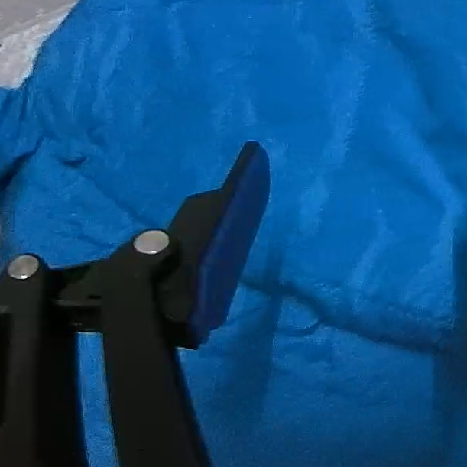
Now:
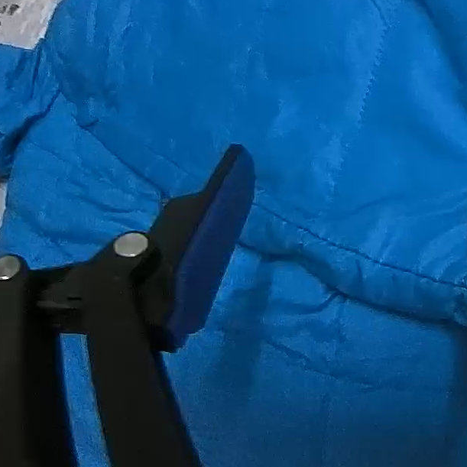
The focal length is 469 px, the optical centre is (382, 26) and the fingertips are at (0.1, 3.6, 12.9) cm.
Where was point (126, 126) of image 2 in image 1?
[116, 165]
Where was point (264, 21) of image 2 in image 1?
[247, 63]
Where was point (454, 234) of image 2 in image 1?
[433, 268]
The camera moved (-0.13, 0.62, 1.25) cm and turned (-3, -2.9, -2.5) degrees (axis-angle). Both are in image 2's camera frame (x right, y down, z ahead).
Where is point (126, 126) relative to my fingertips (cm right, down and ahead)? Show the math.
Match in image 1: (116, 165)
Lens distortion: too large to triangulate
Depth by eye ≈ 25.4 cm
Right of the camera ≈ -15.8 cm
Down from the camera ≈ 6.2 cm
From the fingertips = (right, down, depth) − fingertips = (-15.8, 6.2, 25.4) − (0.1, 3.6, 12.9) = (-15.9, 2.6, 12.5) cm
Between the fingers? no
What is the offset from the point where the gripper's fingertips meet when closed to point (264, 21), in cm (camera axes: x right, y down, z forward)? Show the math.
Match in image 1: (247, 63)
Lens distortion: small
Corrected for the turn = (247, 63) rotated by (3, 2.9, 2.5) degrees = (272, 33)
Shift in y = 33 − 21 = 12 px
Pixels from centre = 33 − 26 = 7 px
Depth = (focal length × move down − pixels from centre × move ahead) / shift = (469 × 0.62 − 7 × 1.25) / 12 = (290.78 − 8.75) / 12 = 282.03 / 12 = 23.5 cm
Right of the camera = (x − centre x) × depth / focal length = (264 − 382) × 23.5 / 469 = -5.9 cm
Down from the camera = (y − centre y) × depth / focal length = (21 − 26) × 23.5 / 469 = -0.3 cm
From the fingertips = (right, down, depth) − fingertips = (-5.9, -0.3, 23.5) − (0.1, 3.6, 12.9) = (-6.0, -3.9, 10.6) cm
Between the fingers? no
